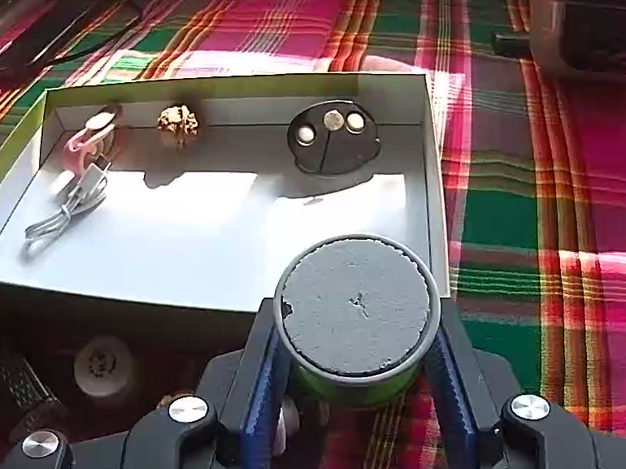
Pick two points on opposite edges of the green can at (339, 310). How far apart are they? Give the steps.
Real size ≈ 3.3 cm
Endpoints: (279, 282), (425, 352)
Size in the image = √((425 − 279)² + (352 − 282)²) = 162 px
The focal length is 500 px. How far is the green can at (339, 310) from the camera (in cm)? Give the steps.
Distance from the camera = focal length × real size ÷ size in the image = 500 × 3.3 ÷ 162 = 10.2 cm
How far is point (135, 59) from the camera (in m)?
0.362
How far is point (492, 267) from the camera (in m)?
0.216
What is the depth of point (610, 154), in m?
0.266
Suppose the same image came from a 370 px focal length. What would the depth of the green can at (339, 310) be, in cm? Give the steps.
Distance from the camera = focal length × real size ÷ size in the image = 370 × 3.3 ÷ 162 = 7.5 cm
